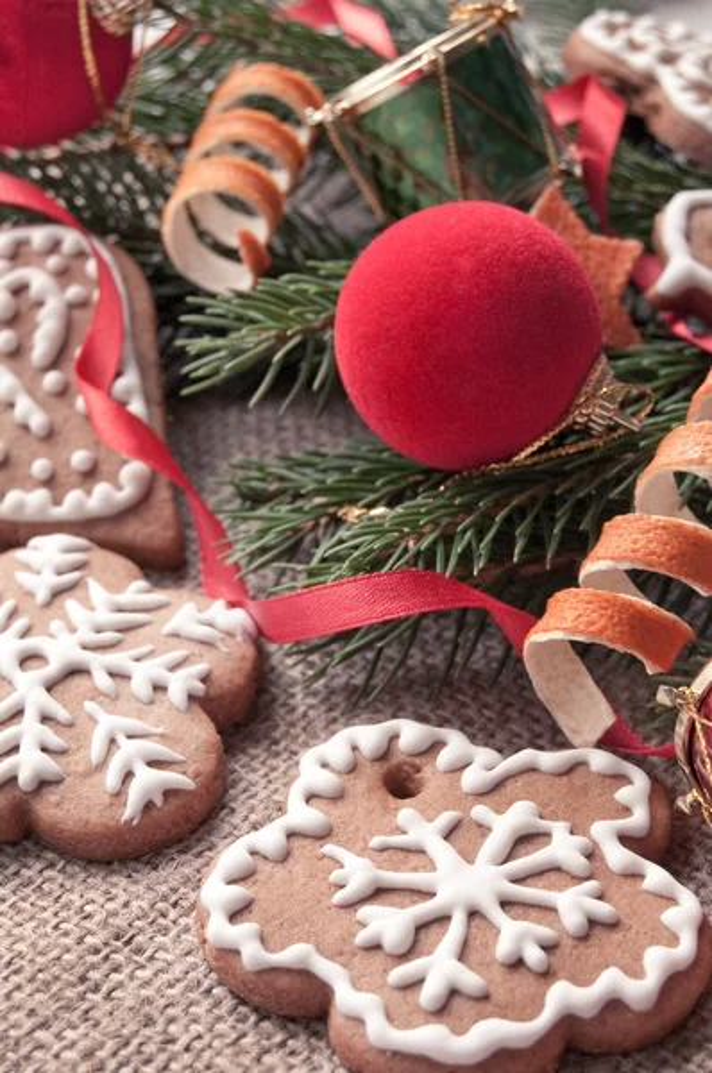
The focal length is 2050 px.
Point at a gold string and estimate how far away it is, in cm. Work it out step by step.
Location: (535, 455)
Endpoints: (346, 519), (650, 390)
Apparent size = sqrt((650 - 346)^2 + (519 - 390)^2) = 330 px
True size: about 5.4 cm
Distance = focal length * true size / apparent size = 2050 * 5.4 / 330 = 33.5 cm
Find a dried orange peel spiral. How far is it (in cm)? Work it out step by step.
Location: (237, 181)
Endpoints: (199, 285), (279, 67)
Apparent size = sqrt((279 - 199)^2 + (285 - 67)^2) = 232 px
True size: about 4.4 cm
Distance = focal length * true size / apparent size = 2050 * 4.4 / 232 = 38.9 cm
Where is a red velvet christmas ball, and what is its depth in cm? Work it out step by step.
Location: (466, 335)
Endpoints: (387, 442), (544, 228)
Apparent size = sqrt((544 - 387)^2 + (442 - 228)^2) = 265 px
True size: about 4.2 cm
Distance = focal length * true size / apparent size = 2050 * 4.2 / 265 = 32.5 cm
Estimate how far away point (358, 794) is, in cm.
31.7
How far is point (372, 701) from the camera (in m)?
0.344
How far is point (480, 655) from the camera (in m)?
0.352
